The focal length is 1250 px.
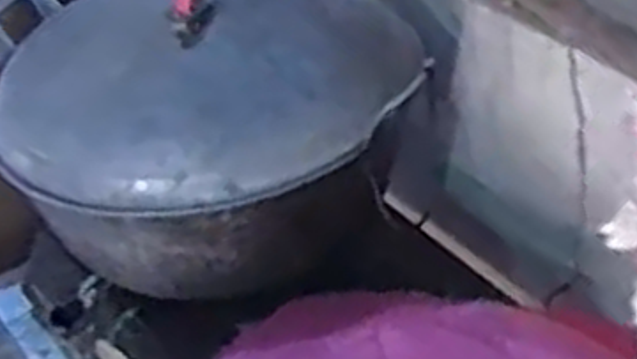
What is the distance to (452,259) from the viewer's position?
1.39 meters

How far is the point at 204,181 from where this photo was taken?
124.4 centimetres

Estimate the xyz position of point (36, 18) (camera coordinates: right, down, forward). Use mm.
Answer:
(-342, -196, 1550)

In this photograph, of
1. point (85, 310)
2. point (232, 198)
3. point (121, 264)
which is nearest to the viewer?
point (232, 198)

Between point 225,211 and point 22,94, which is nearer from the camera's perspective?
point 225,211

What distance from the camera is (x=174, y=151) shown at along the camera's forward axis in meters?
1.25

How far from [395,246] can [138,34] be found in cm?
36.2

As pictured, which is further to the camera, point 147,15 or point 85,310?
point 85,310

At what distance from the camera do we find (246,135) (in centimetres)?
125.6

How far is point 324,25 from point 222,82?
0.458 ft

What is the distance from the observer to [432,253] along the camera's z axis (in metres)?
1.40

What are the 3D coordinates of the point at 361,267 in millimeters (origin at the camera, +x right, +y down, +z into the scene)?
(49, 99, 1412)

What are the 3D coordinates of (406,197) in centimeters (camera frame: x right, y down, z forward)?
(11.3, 2.3, 160.5)

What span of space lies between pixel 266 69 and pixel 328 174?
0.14 metres

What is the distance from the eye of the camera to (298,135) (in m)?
1.25

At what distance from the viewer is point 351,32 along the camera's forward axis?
131.9 cm

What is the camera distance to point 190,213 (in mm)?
1238

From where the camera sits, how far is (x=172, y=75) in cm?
128.9

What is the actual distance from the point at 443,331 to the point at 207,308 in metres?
0.31

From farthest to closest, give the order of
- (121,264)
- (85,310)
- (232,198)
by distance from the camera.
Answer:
(85,310) > (121,264) > (232,198)

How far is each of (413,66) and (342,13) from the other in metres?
0.12

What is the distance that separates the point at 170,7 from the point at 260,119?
0.17 meters
